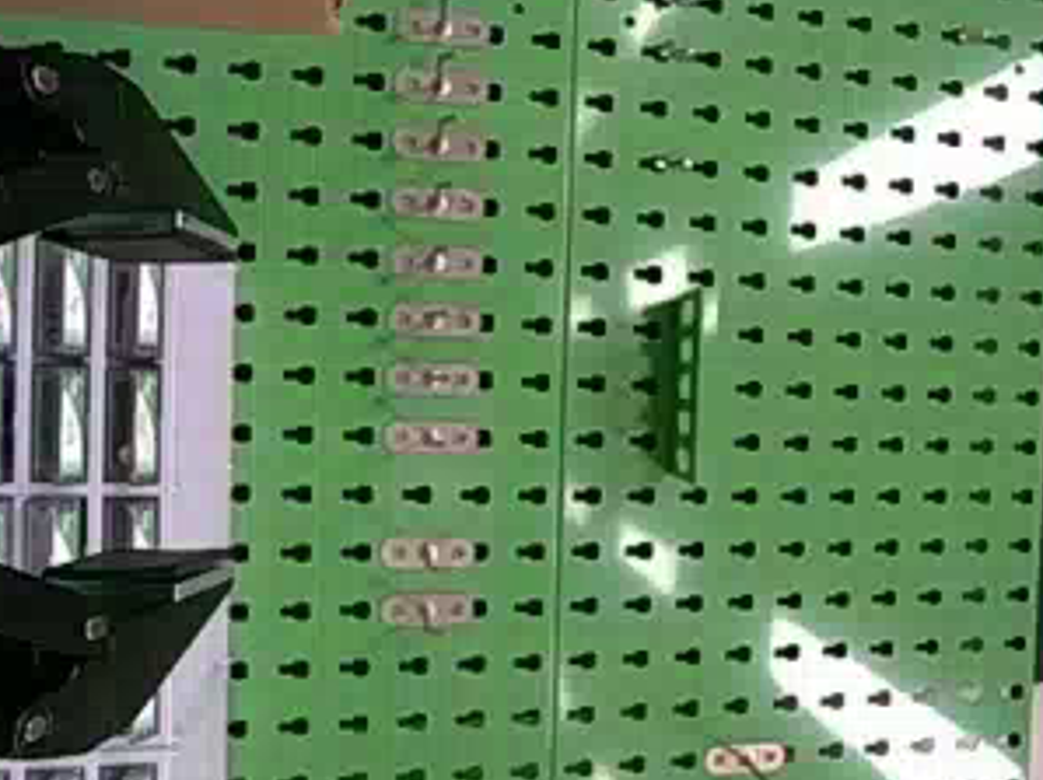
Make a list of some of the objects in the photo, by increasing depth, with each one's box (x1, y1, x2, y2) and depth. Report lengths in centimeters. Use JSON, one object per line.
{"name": "metal mounting clip", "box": [392, 304, 486, 339], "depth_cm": 70.9}
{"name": "metal mounting clip", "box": [385, 423, 486, 455], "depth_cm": 71.0}
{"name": "metal mounting clip", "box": [388, 364, 483, 395], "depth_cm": 71.1}
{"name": "metal mounting clip", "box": [378, 539, 476, 570], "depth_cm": 71.3}
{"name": "metal mounting clip", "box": [396, 245, 486, 280], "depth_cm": 71.3}
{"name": "metal mounting clip", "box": [396, 52, 494, 105], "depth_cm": 71.4}
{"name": "metal mounting clip", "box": [382, 595, 476, 630], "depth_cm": 71.5}
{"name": "metal mounting clip", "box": [396, 115, 490, 161], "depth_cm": 71.6}
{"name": "metal mounting clip", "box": [392, 185, 486, 220], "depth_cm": 71.8}
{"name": "green bracket", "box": [634, 287, 704, 483], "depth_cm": 74.0}
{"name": "metal mounting clip", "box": [704, 742, 791, 777], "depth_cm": 78.7}

